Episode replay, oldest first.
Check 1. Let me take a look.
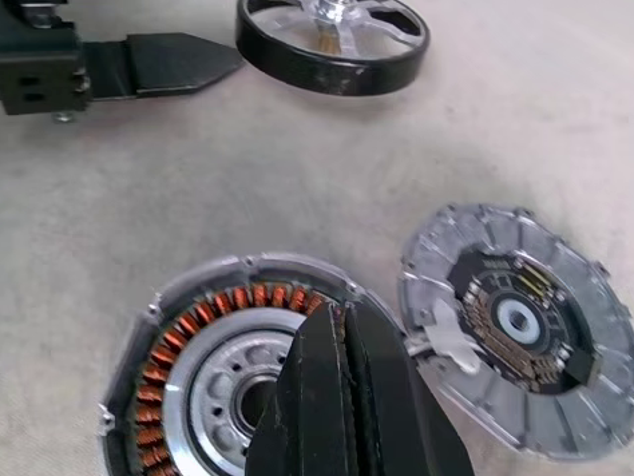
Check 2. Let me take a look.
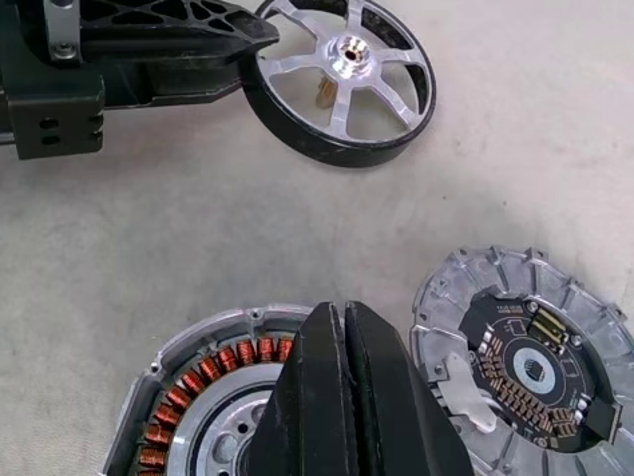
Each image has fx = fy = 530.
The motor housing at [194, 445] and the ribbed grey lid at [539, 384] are 4.2 in apart.
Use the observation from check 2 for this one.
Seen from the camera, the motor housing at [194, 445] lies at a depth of 5.4 in.
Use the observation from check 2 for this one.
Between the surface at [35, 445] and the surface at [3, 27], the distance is 4.7 in.
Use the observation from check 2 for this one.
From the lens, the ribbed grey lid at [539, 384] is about 6.6 in away.
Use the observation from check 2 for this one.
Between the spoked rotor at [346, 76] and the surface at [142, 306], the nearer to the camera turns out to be the surface at [142, 306].
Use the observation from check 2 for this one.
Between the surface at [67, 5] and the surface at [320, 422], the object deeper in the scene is the surface at [67, 5].
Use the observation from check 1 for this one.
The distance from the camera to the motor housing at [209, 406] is 5.5 in.
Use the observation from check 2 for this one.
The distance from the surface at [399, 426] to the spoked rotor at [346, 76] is 7.2 in.
